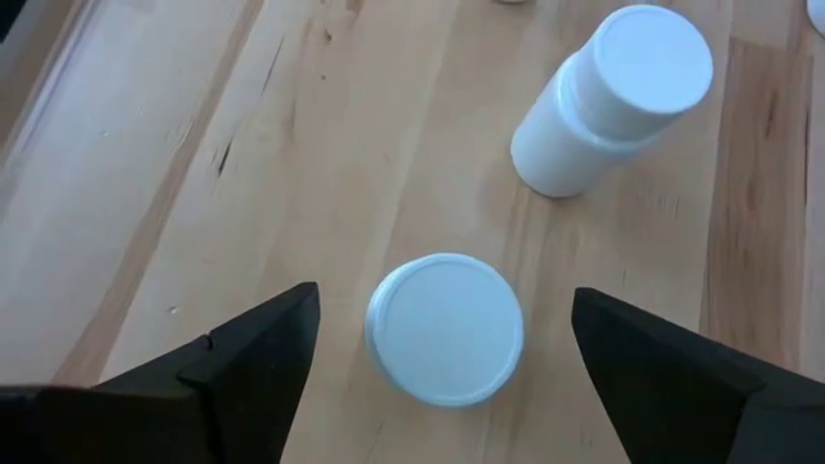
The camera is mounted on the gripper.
Question: Depth to the pill bottle at pixel <447, 328>, please.
Answer: 96 millimetres

Question: How much is the width of the pill bottle at pixel <447, 328>?
Answer: 34 millimetres

